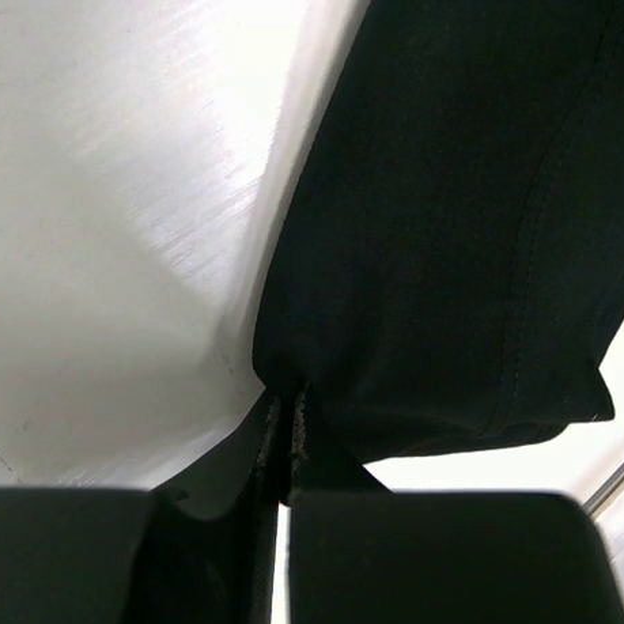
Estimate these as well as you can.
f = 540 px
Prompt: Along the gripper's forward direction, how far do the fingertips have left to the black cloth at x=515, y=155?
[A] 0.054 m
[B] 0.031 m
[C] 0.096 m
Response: A

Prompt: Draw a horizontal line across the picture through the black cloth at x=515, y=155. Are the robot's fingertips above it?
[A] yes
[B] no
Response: B

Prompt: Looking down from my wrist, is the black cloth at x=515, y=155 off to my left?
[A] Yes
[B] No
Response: B

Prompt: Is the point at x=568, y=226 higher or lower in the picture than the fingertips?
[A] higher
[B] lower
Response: A

